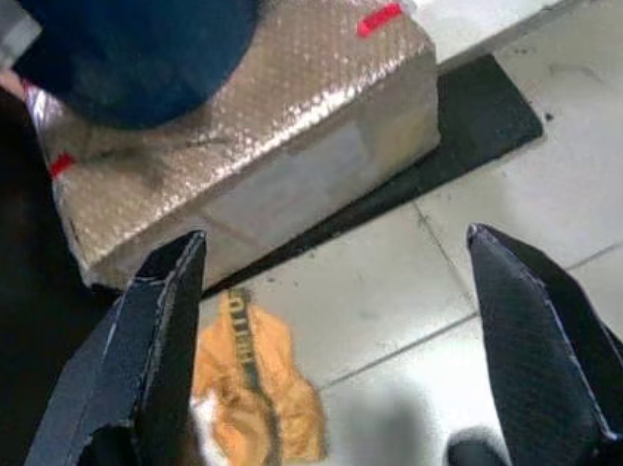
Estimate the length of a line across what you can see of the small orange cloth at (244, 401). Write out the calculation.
True span ≈ 12.5 cm
Endpoints: (210, 414), (305, 379)
Span in the image = √((305 − 210)² + (414 − 379)²) = 101 px
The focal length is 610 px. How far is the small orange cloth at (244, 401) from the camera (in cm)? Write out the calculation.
Depth = focal length × true span / span in the image = 610 × 12.5 / 101 = 75.5 cm
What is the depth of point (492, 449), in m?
0.661
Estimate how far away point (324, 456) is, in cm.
70.7
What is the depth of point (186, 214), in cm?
59.4
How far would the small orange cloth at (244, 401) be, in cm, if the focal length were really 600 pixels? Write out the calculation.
Depth = focal length × true span / span in the image = 600 × 12.5 / 101 = 74.3 cm
